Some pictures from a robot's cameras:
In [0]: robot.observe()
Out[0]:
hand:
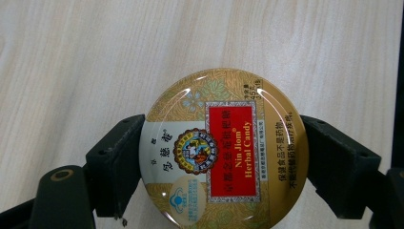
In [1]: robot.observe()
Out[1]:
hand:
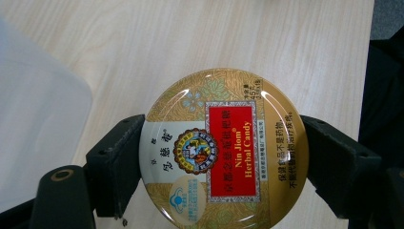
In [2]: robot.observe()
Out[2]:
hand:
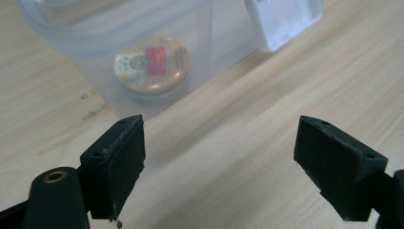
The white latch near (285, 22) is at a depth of 16.7 centimeters.
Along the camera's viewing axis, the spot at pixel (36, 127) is 19.5 centimeters out.
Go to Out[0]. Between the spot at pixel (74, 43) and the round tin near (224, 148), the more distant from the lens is the spot at pixel (74, 43).
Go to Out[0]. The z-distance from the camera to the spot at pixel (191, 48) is 11.9 centimeters.
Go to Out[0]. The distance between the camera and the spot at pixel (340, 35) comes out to 12.3 centimeters.
